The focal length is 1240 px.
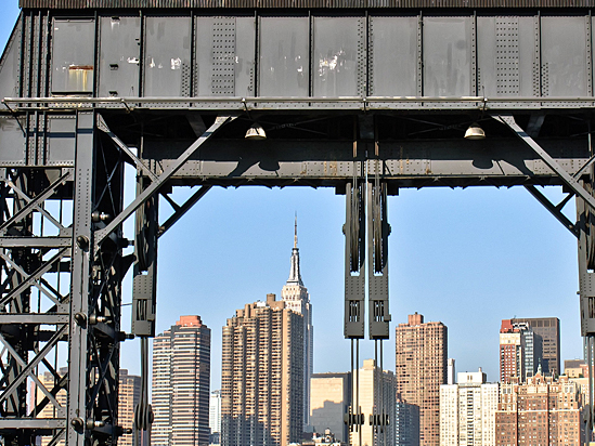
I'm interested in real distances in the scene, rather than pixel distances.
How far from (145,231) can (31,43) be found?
195 inches

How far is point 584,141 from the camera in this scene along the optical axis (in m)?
28.9

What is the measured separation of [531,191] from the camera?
29.3 metres

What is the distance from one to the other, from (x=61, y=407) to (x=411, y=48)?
11087mm

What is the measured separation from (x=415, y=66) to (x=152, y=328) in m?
8.43

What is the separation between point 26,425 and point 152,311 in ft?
12.9

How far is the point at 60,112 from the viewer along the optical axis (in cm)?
2823

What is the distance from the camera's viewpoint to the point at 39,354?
88.0 feet

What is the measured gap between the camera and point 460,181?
28946mm

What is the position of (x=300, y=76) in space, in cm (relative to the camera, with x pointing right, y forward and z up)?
(8, 2819, 332)

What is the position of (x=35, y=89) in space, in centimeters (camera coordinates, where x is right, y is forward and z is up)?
(-589, 2848, 301)

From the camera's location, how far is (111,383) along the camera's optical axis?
2812 cm

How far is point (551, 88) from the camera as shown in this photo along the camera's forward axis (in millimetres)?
27783

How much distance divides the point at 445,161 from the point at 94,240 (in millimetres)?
8236

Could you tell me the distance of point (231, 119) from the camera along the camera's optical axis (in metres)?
28.3

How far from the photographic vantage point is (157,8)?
2862cm

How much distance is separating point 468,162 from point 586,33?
157 inches

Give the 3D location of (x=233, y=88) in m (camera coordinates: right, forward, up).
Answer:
(-1.43, 28.29, 3.05)
